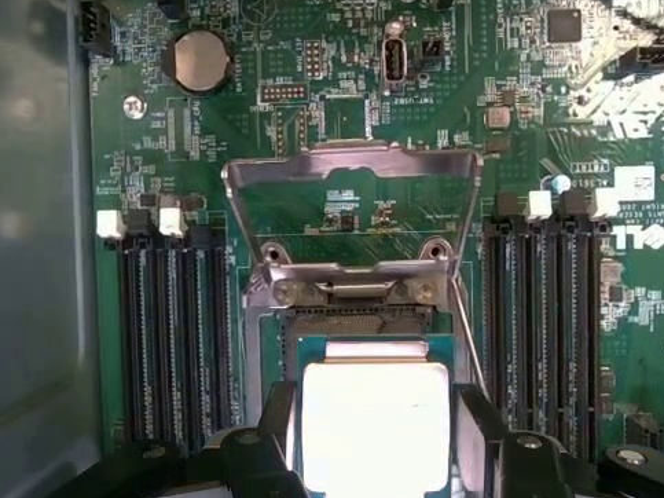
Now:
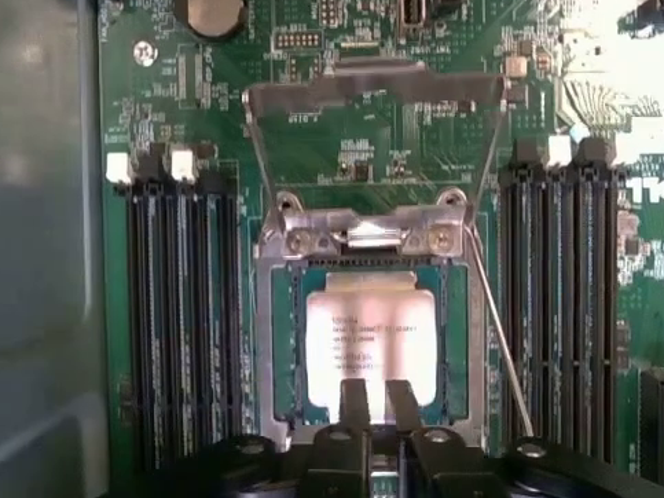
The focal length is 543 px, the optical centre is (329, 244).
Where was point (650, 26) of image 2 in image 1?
[633, 75]
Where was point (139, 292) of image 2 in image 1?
[131, 340]
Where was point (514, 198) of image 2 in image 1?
[498, 248]
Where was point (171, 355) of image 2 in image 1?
[162, 401]
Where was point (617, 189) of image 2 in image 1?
[601, 237]
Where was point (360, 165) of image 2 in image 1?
[346, 215]
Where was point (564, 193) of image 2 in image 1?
[547, 242]
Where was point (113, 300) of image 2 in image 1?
[106, 348]
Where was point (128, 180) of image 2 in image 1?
[118, 235]
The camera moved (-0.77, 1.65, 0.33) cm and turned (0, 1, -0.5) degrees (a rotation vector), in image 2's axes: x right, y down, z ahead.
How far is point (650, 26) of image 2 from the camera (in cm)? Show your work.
In image 1: (633, 75)
Lens distortion: small
With the camera's turn undone = (633, 75) rotated by (0, -1, 0.5) degrees = (622, 79)
Disparity in y = 79 - 26 = 53 px
Pixels from centre = 79 - 244 = -165 px
Depth = (focal length * move down - pixels from centre * move ahead) / disparity = (543 * 1.65 - (-165) * 0.33) / 53 = (895.95 - (-54.45)) / 53 = 950.4 / 53 = 17.9 cm
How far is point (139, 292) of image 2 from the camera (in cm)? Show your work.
In image 1: (131, 340)
Lens distortion: small
With the camera's turn undone = (131, 340) rotated by (0, -1, 0.5) degrees = (119, 339)
Disparity in y = 339 - 292 = 47 px
Pixels from centre = 339 - 244 = 95 px
Depth = (focal length * move down - pixels from centre * move ahead) / disparity = (543 * 1.65 - 95 * 0.33) / 47 = (895.95 - 31.35) / 47 = 864.6 / 47 = 18.4 cm
